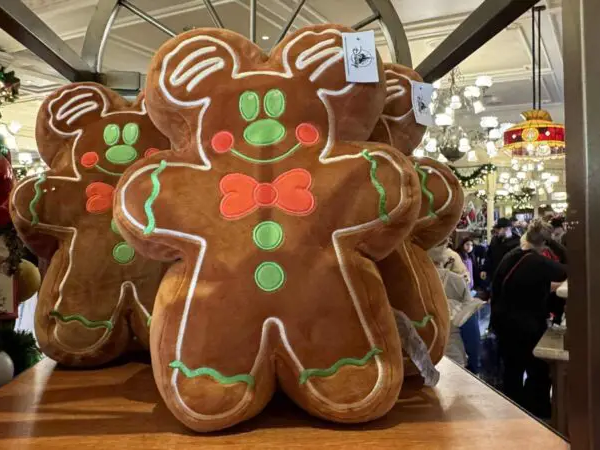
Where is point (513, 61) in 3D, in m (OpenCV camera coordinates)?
(1.86, -1.42, 4.75)

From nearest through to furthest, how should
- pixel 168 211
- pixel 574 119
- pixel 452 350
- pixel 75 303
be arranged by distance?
pixel 574 119
pixel 168 211
pixel 75 303
pixel 452 350

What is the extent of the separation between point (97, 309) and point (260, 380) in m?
0.31

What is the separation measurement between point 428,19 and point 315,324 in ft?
12.2

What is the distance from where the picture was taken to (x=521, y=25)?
3.87 m

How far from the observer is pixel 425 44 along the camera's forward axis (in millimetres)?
4288

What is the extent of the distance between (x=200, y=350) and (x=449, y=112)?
3.59 meters

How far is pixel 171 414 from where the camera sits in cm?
58

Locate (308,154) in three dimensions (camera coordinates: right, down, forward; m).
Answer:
(0.01, -0.08, 0.59)

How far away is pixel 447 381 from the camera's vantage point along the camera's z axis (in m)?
0.72

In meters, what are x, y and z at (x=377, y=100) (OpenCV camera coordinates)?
(0.09, -0.14, 0.63)

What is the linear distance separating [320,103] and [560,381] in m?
1.94

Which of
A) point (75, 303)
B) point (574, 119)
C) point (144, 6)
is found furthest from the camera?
point (144, 6)

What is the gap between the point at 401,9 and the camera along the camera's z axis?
3632 millimetres

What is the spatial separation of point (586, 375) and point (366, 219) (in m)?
0.24

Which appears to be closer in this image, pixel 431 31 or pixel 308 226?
pixel 308 226

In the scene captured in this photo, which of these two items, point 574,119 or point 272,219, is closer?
point 574,119

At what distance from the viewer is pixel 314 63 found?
1.98 feet

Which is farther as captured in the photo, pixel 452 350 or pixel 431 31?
pixel 431 31

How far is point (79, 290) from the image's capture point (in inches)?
29.2

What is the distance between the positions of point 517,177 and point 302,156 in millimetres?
8184

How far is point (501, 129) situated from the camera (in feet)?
16.8

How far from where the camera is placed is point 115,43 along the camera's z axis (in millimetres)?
4167
